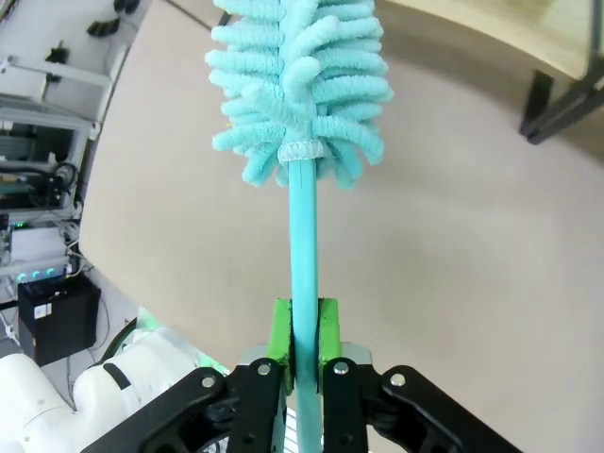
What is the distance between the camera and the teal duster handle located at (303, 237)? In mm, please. Approx. 120 millimetres
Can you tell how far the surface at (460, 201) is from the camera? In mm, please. Approx. 326 millimetres
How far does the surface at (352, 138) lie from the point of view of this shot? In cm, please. Approx. 11.1 centimetres
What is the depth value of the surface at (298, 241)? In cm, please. Approx. 12.0 centimetres
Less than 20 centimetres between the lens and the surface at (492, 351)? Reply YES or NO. NO
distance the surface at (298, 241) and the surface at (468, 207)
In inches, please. Approx. 10.5 inches
